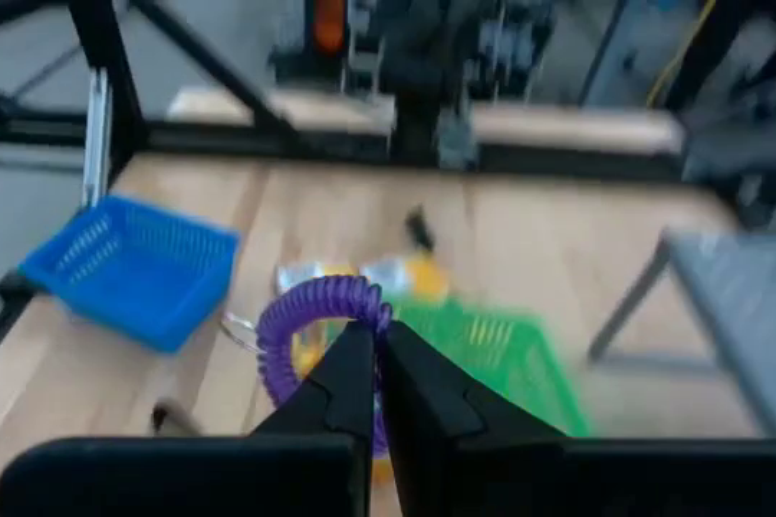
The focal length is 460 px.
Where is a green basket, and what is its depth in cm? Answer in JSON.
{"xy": [492, 342], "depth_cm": 36.7}
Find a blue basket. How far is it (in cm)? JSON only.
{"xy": [134, 264], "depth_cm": 45.7}
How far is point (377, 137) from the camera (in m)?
0.610
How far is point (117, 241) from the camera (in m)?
0.462
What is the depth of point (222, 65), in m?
0.517
